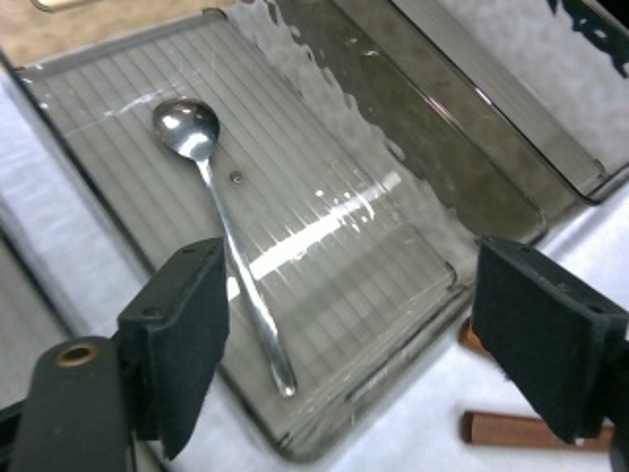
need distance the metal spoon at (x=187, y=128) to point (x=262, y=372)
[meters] Close to 0.147 m.
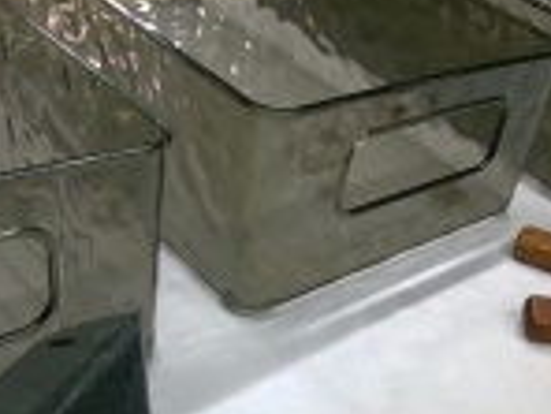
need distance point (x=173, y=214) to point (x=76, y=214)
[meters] Close to 0.085 m.
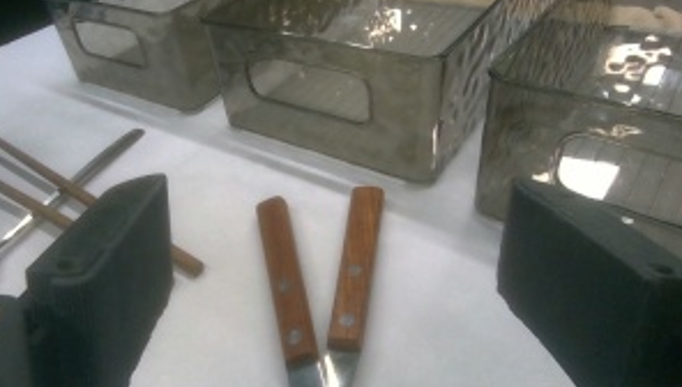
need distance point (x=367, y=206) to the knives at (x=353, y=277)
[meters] Close to 0.048 m.
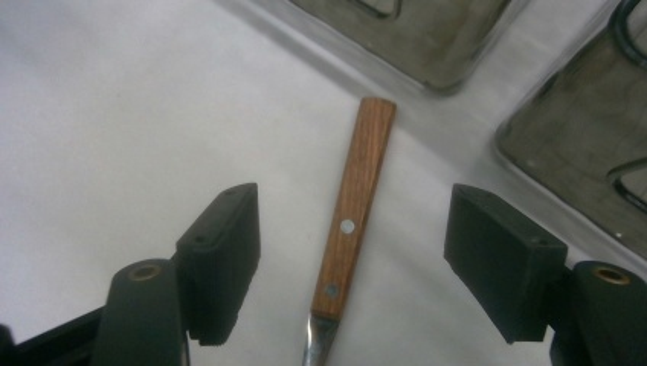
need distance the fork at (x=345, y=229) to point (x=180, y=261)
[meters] Close to 0.082 m.
